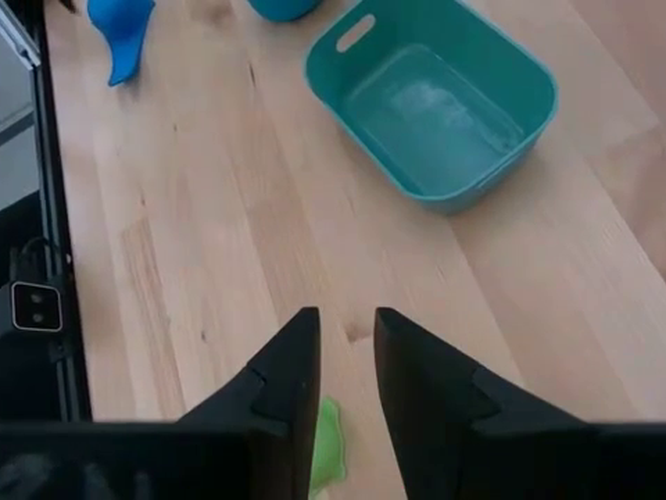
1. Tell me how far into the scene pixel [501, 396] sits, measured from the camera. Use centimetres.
Approximately 6.4cm.
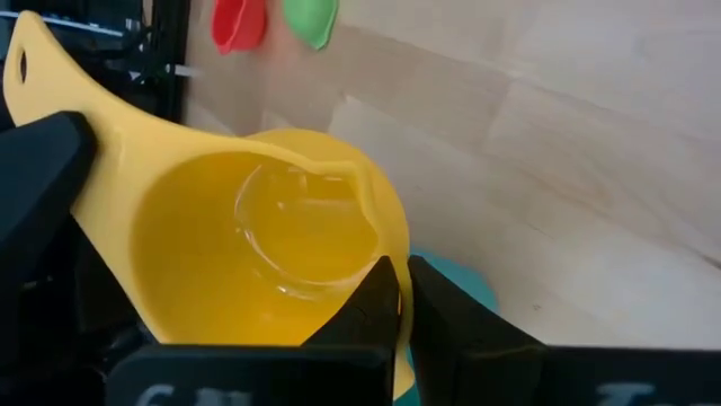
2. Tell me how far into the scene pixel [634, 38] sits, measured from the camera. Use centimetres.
Approximately 16.1cm.
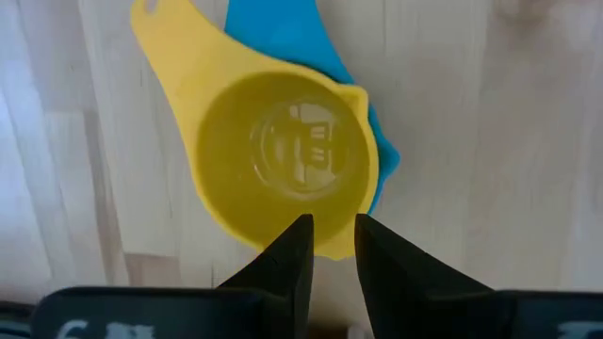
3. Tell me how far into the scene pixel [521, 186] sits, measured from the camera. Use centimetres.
Approximately 16.1cm.
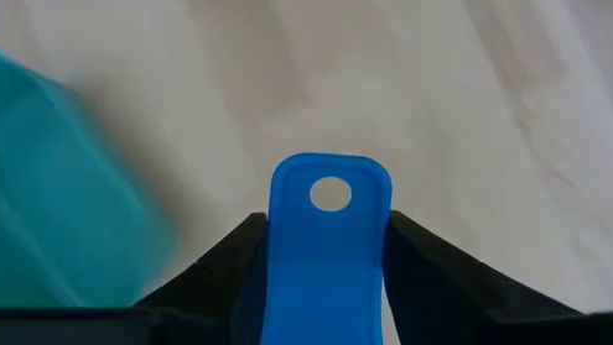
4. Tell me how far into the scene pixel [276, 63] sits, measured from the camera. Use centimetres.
Approximately 22.3cm.
